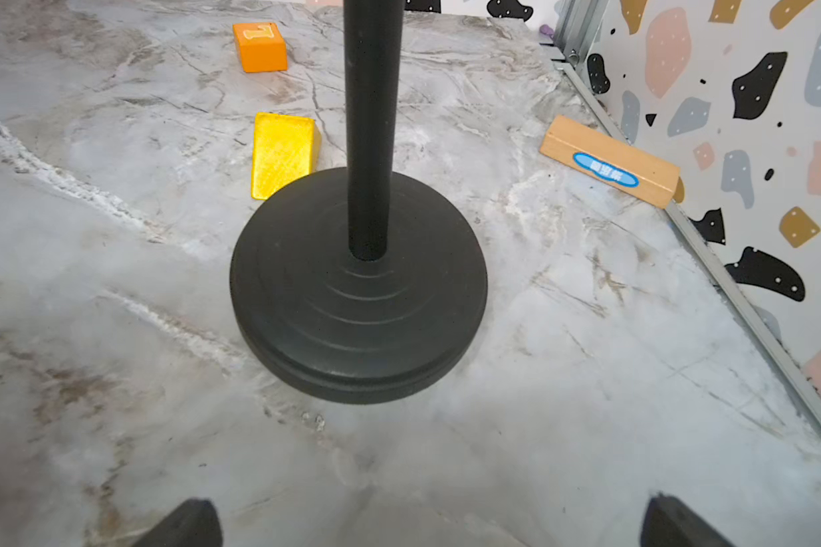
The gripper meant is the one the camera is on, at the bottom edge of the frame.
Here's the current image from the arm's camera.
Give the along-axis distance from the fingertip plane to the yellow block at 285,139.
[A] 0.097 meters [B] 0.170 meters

B

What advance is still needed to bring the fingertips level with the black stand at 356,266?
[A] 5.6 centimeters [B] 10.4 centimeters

B

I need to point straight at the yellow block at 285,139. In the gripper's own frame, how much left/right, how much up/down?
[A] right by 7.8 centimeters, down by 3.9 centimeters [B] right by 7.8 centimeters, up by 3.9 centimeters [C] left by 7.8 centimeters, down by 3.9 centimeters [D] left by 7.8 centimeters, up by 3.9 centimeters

D

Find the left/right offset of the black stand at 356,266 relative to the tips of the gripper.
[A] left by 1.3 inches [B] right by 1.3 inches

A

